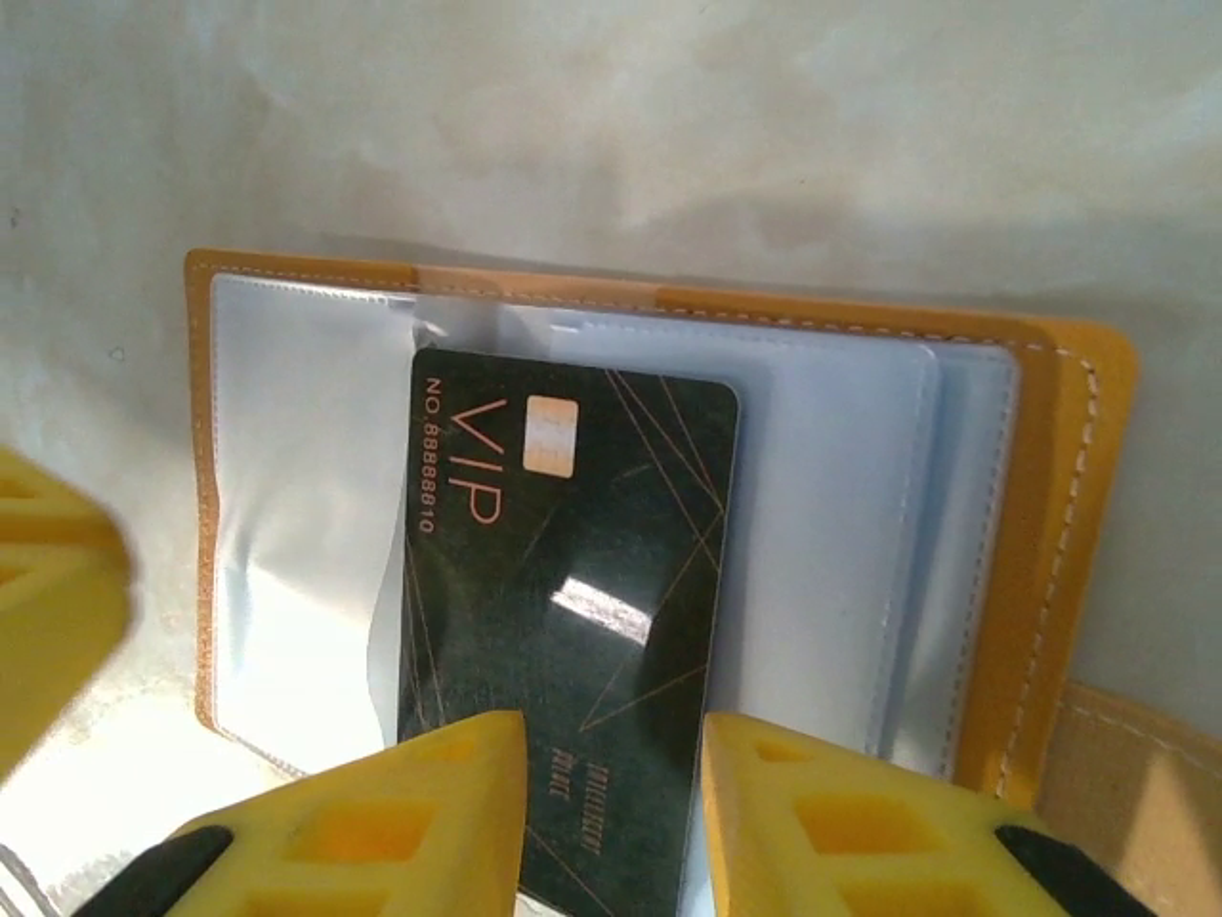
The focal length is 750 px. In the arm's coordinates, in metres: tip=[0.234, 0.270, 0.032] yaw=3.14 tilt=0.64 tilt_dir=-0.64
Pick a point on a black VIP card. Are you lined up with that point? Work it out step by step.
Black VIP card: at (562, 614)
Spot straight below the gripper: (664, 712)
Error right in the picture ~ -0.016 m
Error up in the picture ~ 0.012 m
Picture right, in the arm's axes = (cos(yaw), sin(yaw)) = (cos(3.14), sin(3.14)) = (-1.000, 0.002)
Picture up, in the arm's axes = (-sin(yaw), cos(yaw)) = (-0.002, -1.000)
Move = error right * picture right + error up * picture up = -0.016 * (-1.000, 0.002) + 0.012 * (-0.002, -1.000) = (0.016, -0.012) m
New position = tip + move = (0.234, 0.270) + (0.016, -0.012) = (0.250, 0.258) m
Distance to move = sqrt(0.016**2 + (-0.012)**2) = 0.02000 m
Lined up (within 0.02 m)? 0.02000 >= 0.02, so no
